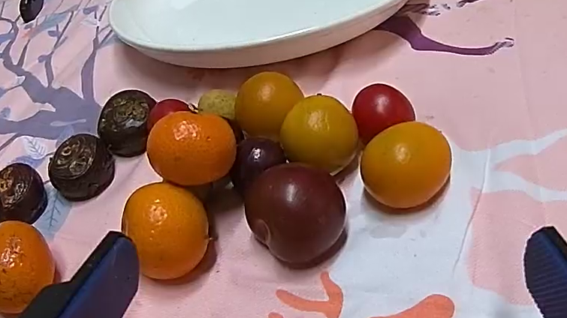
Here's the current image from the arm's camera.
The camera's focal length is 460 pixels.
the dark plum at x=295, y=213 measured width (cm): 3.9
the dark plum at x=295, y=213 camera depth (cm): 16.8
